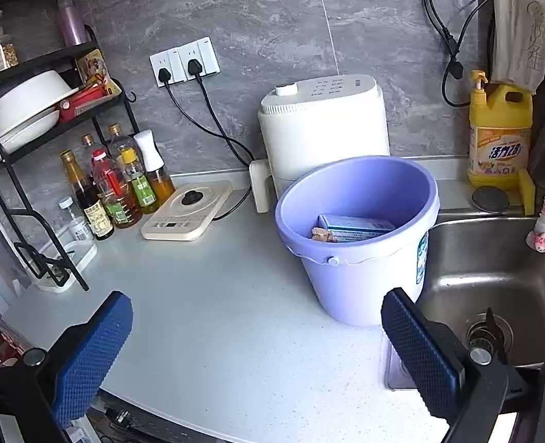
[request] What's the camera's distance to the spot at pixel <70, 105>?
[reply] about 22.7 inches
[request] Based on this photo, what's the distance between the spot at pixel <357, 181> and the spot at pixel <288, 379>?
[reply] about 11.3 inches
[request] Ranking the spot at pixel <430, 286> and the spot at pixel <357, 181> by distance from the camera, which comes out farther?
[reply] the spot at pixel <430, 286>
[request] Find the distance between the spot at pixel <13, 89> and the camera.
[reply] about 16.1 inches
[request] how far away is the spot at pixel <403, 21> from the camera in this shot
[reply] about 19.1 inches
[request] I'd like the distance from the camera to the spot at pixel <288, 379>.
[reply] about 14.2 inches
